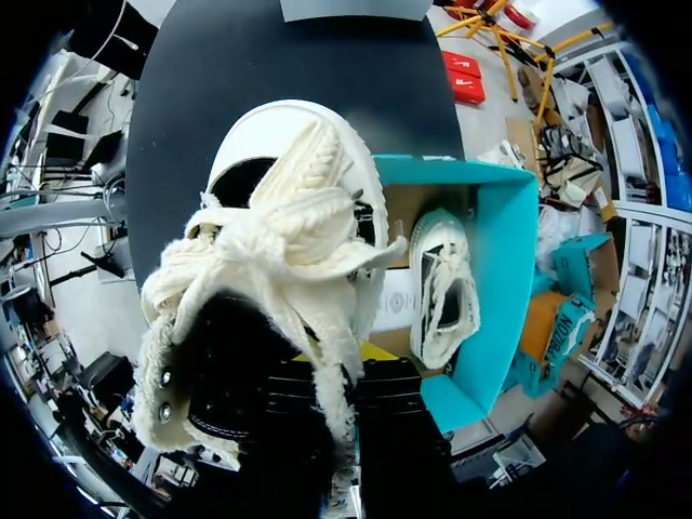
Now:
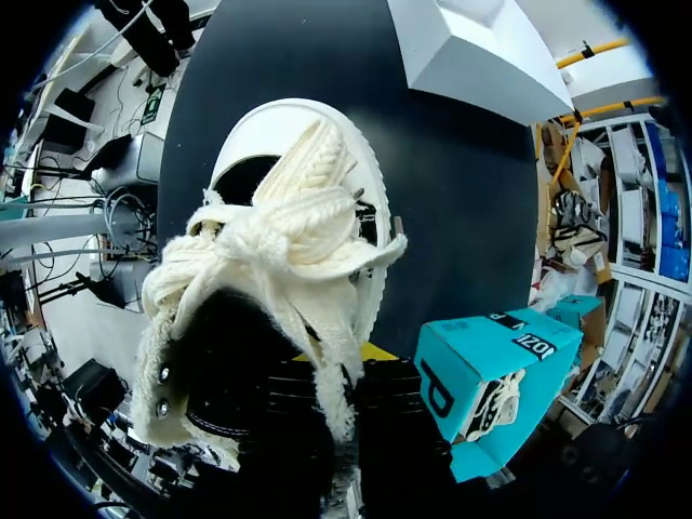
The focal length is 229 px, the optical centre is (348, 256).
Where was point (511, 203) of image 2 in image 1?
[403, 74]
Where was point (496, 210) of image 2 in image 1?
[381, 80]
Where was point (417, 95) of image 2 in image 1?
[293, 25]
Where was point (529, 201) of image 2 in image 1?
[431, 73]
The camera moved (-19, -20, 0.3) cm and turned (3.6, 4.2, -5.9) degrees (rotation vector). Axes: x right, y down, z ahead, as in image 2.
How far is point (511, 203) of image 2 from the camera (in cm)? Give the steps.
In image 1: (403, 74)
Lens distortion: too large to triangulate
Depth ~ 33.0 cm
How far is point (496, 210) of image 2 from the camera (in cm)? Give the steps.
In image 1: (381, 80)
Lens distortion: too large to triangulate
Depth ~ 32.6 cm
